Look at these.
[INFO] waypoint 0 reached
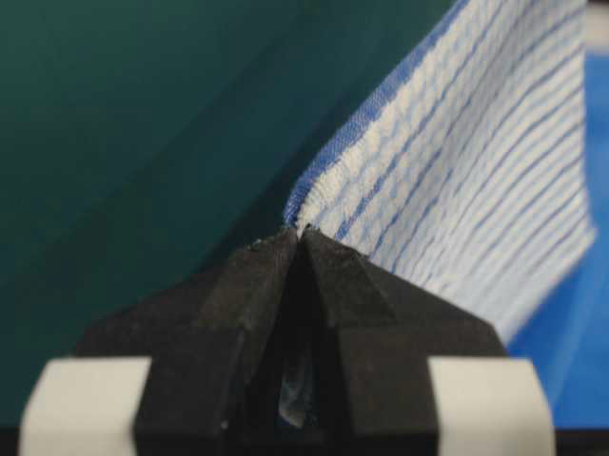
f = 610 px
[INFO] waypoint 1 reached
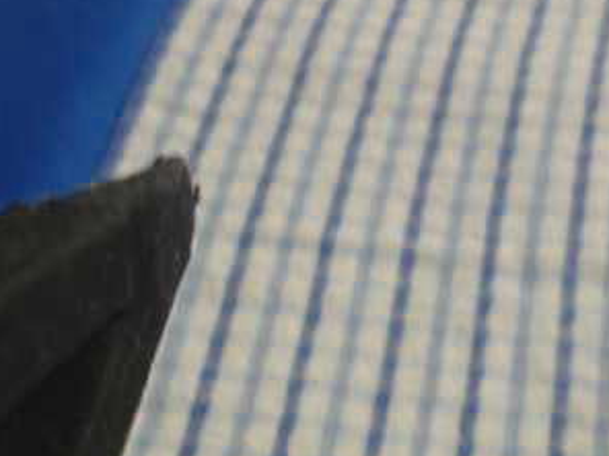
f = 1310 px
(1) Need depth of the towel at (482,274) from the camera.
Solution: It's about 40.8 centimetres away.
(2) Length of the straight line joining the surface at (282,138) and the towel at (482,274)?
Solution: Roughly 8.8 centimetres in a straight line.
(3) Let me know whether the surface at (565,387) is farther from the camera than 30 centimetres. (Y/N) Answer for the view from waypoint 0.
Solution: Y
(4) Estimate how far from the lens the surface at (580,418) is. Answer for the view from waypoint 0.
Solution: 36.7 centimetres from the camera.
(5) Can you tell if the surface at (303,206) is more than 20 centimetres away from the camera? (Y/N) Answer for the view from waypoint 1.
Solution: Y
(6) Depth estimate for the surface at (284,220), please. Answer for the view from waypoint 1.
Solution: 42.6 centimetres or so.
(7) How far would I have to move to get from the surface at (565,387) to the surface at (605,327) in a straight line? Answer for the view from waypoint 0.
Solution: They're about 5.7 centimetres apart.
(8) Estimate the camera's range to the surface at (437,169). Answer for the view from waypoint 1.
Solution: Depth: 43.7 centimetres.
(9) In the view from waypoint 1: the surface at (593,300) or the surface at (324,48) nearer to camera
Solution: The surface at (593,300) is nearer the lens.
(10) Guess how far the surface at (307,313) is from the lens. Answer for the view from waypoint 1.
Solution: Estimated at 40.2 centimetres.
